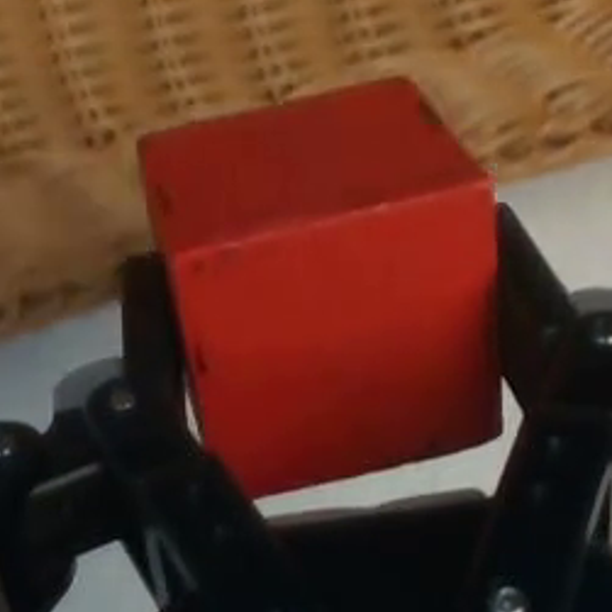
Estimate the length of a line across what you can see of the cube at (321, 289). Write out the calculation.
Physical span ≈ 4.5 cm
Edges: (177, 322), (498, 249)
Span in the image = √((498 − 177)² + (322 − 249)²) = 329 px
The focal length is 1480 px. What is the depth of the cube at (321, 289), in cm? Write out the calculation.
Depth = focal length × physical span / span in the image = 1480 × 4.5 / 329 = 20.2 cm
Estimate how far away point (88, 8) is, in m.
0.38
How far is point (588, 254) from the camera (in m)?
0.44
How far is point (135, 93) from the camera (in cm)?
39.4
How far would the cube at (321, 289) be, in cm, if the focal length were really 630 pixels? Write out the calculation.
Depth = focal length × physical span / span in the image = 630 × 4.5 / 329 = 8.6 cm
